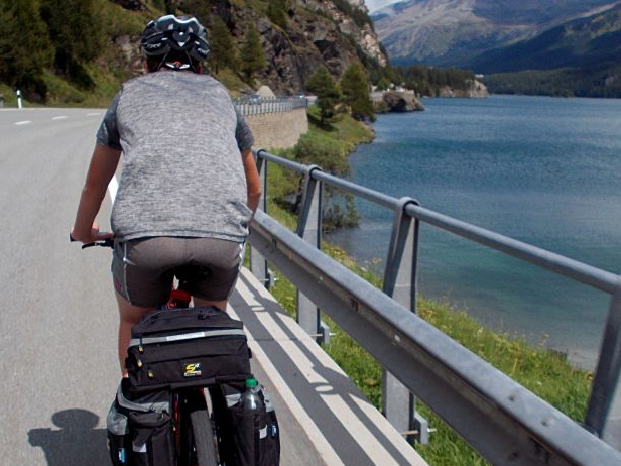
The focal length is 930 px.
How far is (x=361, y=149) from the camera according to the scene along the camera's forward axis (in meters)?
73.0

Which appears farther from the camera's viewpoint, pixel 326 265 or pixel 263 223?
pixel 263 223

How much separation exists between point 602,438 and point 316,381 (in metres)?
2.83

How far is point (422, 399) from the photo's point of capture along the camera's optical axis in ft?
12.0

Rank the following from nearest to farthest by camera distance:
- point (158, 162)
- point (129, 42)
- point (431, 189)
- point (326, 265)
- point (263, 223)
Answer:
point (158, 162), point (326, 265), point (263, 223), point (431, 189), point (129, 42)

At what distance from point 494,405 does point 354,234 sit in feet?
72.5

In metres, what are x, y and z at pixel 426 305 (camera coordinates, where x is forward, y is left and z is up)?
(11.48, -1.44, -0.89)

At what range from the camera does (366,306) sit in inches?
172

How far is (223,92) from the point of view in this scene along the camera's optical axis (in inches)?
143

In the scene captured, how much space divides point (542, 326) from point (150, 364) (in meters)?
12.3

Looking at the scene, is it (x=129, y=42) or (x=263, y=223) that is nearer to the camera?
(x=263, y=223)

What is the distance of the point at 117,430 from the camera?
9.80ft

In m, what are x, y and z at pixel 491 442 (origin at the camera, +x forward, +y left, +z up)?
(3.08, -0.61, -0.70)

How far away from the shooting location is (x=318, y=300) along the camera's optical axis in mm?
5370

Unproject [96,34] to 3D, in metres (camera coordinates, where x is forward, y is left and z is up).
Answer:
(72.27, 16.07, 14.77)

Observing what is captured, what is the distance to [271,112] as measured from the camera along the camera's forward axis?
53.4 metres

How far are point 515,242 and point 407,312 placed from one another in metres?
0.62

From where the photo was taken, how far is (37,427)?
4521mm

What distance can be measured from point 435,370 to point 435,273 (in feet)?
45.5

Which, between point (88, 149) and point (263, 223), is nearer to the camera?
point (263, 223)

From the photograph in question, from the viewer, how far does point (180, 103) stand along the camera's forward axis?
11.2 ft

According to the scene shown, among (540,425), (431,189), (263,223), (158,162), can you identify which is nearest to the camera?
(540,425)

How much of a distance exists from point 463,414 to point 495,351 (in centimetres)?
573
